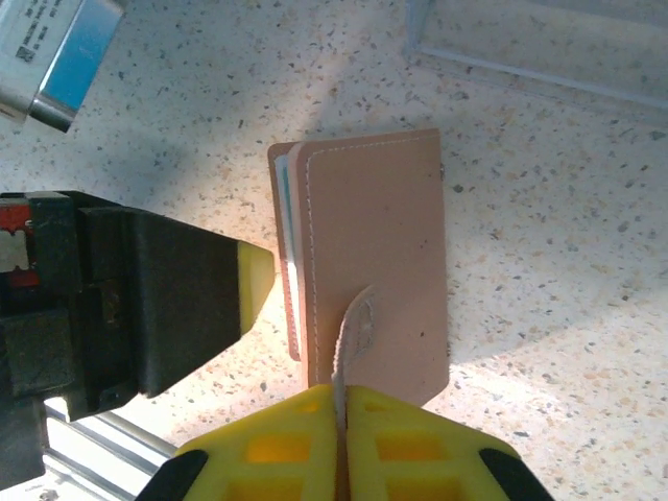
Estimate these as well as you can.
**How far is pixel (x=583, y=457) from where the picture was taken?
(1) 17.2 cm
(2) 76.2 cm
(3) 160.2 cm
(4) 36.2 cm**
(1)

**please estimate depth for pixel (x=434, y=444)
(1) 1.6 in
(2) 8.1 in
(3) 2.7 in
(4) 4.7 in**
(3)

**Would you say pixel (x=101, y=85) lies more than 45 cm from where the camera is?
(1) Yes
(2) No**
(2)

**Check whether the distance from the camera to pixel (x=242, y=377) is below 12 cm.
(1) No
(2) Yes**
(1)

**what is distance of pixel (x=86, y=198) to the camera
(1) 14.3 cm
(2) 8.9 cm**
(1)

